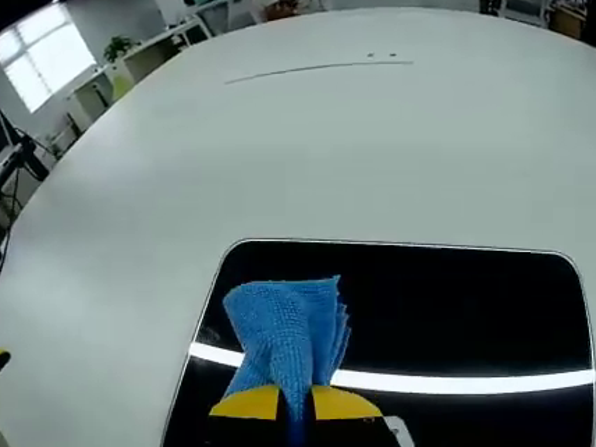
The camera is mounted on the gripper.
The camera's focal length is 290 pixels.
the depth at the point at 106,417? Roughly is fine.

0.13 m.

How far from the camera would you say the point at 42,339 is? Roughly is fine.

0.19 m.

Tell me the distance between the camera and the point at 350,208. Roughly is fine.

0.20 m.

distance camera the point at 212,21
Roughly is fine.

1.68 m.

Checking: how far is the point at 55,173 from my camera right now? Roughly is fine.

0.52 m.

